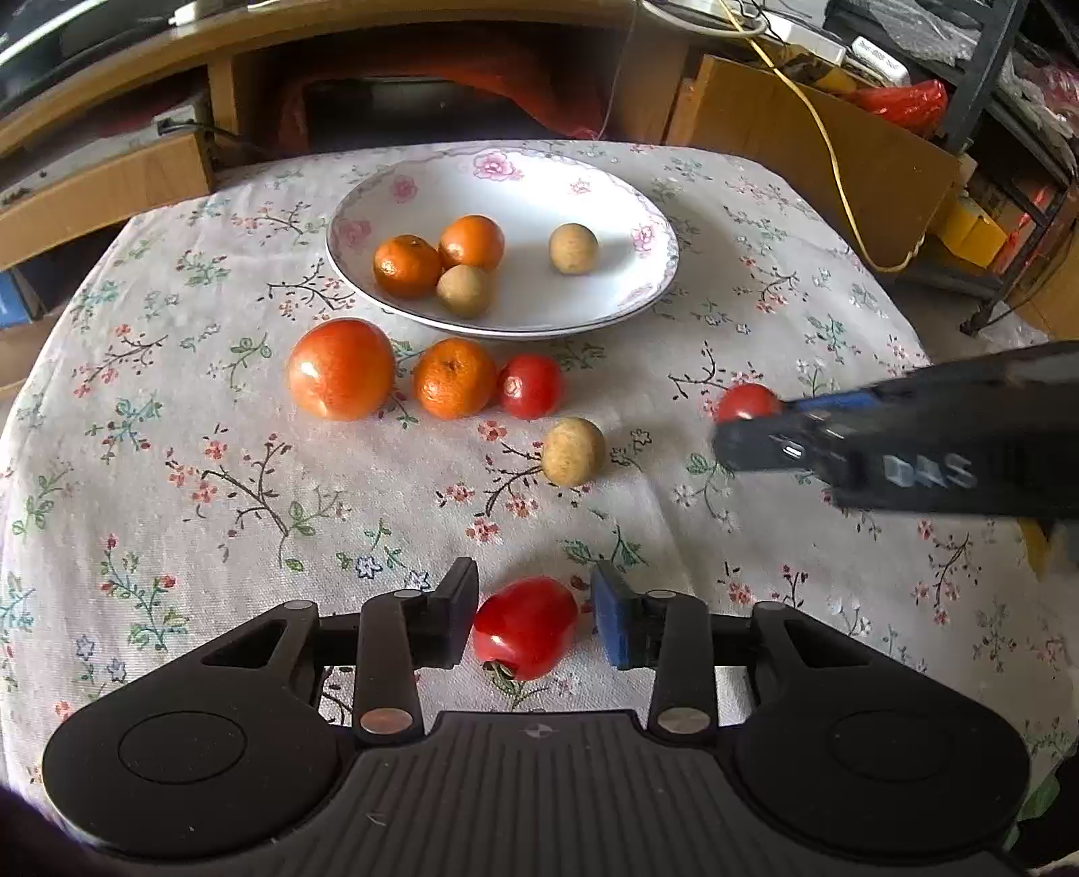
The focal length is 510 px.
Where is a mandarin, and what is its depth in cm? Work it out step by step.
Position in the image: (455, 376)
Opposite edges: (413, 378), (496, 378)
Apparent size = 496 − 413 = 83 px
True size ≈ 3.3 cm
Depth = focal length × true size / apparent size = 510 × 3.3 / 83 = 20.3 cm
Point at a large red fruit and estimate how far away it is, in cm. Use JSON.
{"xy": [522, 629], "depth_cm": 13.3}
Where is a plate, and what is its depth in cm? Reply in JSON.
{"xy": [526, 190], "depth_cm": 28.9}
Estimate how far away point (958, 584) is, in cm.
18.4
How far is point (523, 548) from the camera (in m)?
0.180
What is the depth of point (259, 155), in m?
0.323
